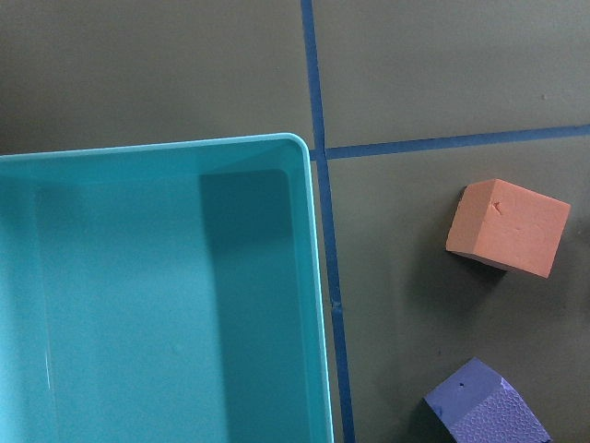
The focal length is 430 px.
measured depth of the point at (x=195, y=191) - 38 centimeters
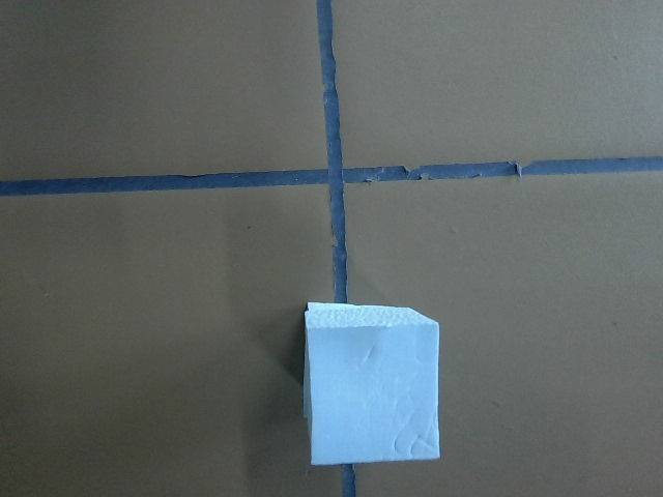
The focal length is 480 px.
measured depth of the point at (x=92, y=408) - 32 centimeters
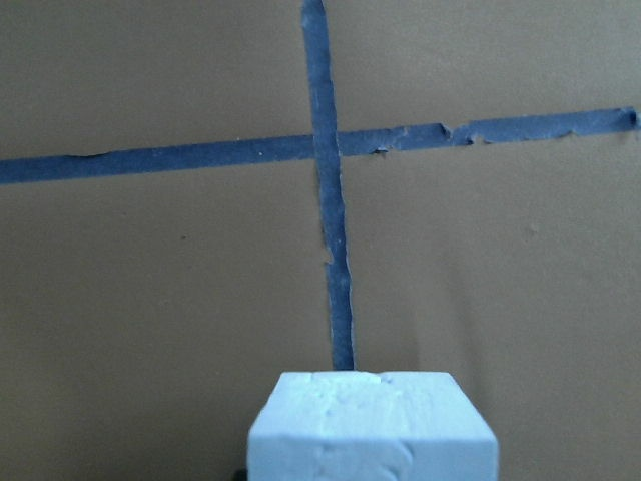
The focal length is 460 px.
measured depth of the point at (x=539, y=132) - 19 centimeters
